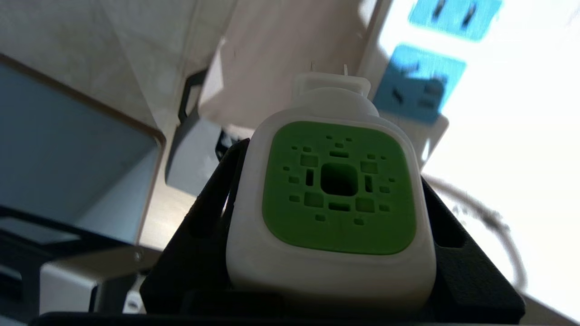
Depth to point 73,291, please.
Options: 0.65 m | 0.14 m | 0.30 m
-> 0.30 m
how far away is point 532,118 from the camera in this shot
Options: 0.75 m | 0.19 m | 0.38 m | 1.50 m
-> 0.19 m
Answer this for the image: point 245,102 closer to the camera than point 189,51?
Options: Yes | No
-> Yes
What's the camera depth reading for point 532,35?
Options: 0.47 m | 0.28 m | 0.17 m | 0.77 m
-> 0.17 m
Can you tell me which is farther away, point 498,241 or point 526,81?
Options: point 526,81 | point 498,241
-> point 498,241
